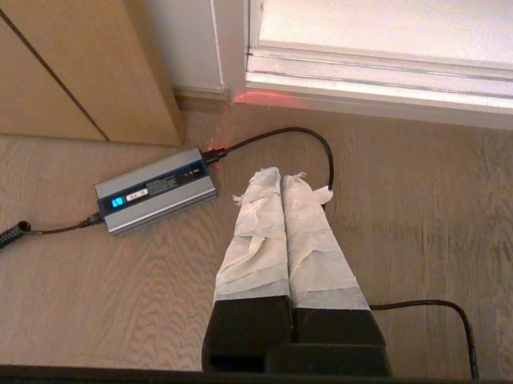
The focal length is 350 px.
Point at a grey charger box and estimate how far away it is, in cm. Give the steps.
Pixel: (169, 185)
Opposite edges: (101, 212), (207, 170)
Span in the image = sqrt((207 - 101)^2 + (212 - 170)^2) = 114 px
Physical span ≈ 22.5 cm
Depth = focal length * physical span / span in the image = 350 * 22.5 / 114 = 69.1 cm
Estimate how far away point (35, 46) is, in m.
0.487
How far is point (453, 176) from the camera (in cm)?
77.5
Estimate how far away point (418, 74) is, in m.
0.764
